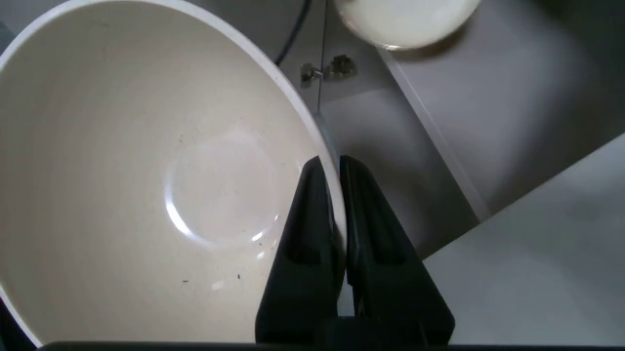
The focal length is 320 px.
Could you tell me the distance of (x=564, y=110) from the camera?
325 millimetres

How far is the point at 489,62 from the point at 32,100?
0.397m

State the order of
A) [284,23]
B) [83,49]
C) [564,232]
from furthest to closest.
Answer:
[284,23]
[564,232]
[83,49]

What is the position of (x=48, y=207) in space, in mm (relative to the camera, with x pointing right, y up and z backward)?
(-120, -15, -144)

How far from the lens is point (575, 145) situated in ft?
1.009

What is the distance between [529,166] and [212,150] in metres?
0.296

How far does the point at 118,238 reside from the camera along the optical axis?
161 mm

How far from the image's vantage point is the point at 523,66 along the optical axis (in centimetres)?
35.0

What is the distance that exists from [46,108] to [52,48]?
29mm

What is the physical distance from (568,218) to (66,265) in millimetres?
258

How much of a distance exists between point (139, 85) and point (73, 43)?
0.028 metres

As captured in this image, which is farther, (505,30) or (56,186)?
(505,30)

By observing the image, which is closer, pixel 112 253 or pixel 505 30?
pixel 112 253

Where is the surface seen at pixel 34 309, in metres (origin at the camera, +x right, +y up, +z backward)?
(-0.118, -0.058, -0.135)

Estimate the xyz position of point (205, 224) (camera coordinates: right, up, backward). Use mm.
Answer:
(-56, -26, -168)

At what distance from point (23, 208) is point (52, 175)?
0.056 feet

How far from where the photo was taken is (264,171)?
0.153m

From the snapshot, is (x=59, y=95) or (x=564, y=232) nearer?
(x=59, y=95)

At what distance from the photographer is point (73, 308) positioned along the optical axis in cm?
14.4

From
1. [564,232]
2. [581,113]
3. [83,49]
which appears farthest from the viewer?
[581,113]

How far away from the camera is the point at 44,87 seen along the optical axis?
0.408 feet

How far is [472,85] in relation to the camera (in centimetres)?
34.4

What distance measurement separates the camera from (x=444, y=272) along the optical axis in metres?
0.262
